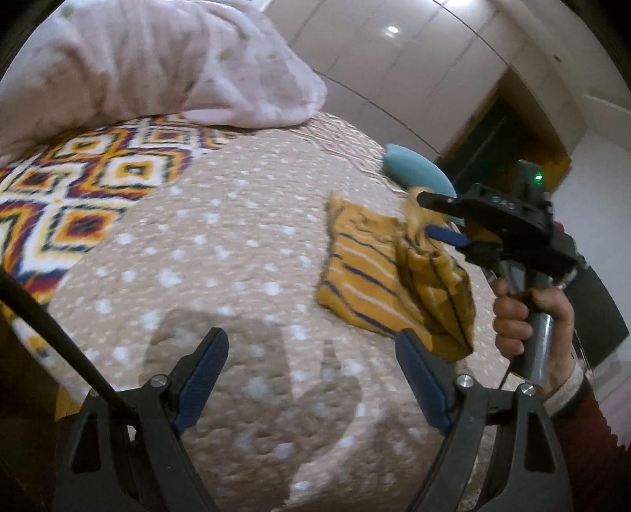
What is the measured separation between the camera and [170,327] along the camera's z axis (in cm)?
14.5

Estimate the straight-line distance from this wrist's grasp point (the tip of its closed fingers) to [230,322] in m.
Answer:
0.082

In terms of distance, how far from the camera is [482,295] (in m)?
0.567

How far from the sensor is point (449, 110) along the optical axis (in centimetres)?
174.1

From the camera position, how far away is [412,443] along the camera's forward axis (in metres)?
0.179

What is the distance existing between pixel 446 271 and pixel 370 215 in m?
0.168

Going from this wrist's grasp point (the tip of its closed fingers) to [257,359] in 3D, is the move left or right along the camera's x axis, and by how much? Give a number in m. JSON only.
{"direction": "left", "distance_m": 0.042}

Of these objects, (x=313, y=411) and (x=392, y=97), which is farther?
(x=392, y=97)

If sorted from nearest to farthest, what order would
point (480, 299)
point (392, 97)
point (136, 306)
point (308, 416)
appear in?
point (136, 306)
point (308, 416)
point (480, 299)
point (392, 97)

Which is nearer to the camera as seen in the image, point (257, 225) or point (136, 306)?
point (136, 306)

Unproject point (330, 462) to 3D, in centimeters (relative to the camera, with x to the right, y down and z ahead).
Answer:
(1.3, 15.1, 13.8)

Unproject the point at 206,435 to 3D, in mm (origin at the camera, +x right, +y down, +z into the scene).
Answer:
(-68, 110, 117)

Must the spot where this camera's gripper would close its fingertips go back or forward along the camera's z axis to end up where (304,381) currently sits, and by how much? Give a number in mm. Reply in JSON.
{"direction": "forward", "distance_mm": 50}

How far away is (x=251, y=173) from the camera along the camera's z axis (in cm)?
35.4

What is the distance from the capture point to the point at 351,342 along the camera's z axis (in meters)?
0.239

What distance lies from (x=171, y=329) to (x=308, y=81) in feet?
2.645

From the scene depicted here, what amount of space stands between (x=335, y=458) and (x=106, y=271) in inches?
9.03

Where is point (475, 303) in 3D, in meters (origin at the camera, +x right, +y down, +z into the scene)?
(0.402, 0.098, 0.496)

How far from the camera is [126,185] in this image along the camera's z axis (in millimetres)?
210

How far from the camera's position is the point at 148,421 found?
0.157 ft

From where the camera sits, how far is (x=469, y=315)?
25.0cm

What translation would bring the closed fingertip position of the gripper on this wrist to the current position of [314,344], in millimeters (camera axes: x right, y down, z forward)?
(1, 39, 83)

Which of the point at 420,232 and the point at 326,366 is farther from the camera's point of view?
the point at 420,232

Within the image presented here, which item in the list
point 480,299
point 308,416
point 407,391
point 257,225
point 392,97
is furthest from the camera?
point 392,97

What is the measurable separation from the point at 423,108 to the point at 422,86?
0.762 feet

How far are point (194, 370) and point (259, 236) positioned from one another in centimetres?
20.7

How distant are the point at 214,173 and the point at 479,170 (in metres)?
3.890
